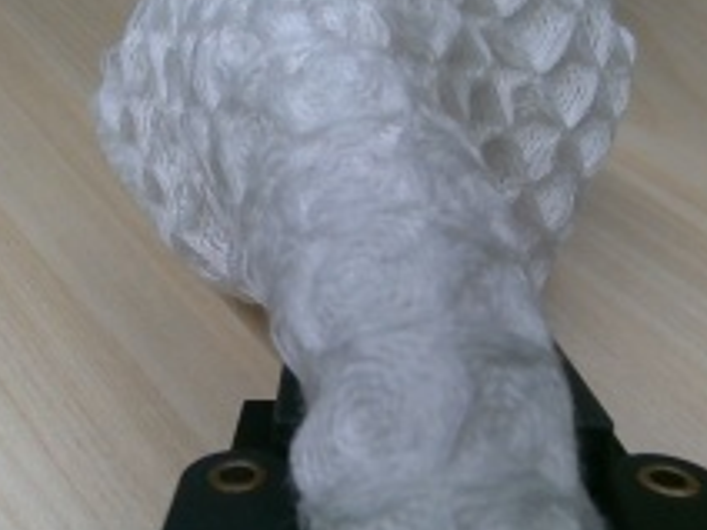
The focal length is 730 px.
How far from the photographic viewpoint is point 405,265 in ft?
0.240

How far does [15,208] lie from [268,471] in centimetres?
12.1

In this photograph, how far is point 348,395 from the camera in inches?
2.67

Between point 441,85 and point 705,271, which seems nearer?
point 441,85

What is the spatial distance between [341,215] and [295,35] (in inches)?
0.99

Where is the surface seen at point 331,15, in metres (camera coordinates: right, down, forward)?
(-0.003, -0.029, 0.088)

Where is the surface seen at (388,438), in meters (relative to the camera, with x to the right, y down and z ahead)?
(0.003, 0.016, 0.065)

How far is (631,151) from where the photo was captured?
178 mm

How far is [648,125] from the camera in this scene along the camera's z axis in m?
0.182

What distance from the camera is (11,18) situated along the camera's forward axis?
20.2cm

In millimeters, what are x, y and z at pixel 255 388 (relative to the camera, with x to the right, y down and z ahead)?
(-20, 25, 144)

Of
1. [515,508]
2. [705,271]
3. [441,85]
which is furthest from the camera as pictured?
[705,271]

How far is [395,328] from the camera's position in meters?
0.070

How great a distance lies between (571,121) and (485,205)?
0.111ft

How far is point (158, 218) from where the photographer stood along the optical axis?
11.6cm

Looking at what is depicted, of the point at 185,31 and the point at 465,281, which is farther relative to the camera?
the point at 185,31

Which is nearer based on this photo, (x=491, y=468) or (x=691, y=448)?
(x=491, y=468)

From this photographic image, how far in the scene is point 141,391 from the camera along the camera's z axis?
0.472 ft

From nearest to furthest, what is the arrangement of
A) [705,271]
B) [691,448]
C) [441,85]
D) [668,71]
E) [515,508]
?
[515,508]
[441,85]
[691,448]
[705,271]
[668,71]

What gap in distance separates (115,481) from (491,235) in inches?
3.68

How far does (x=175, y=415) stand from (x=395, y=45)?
8.8 cm

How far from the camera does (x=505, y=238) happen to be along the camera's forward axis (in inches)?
3.08

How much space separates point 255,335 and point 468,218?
8.3cm
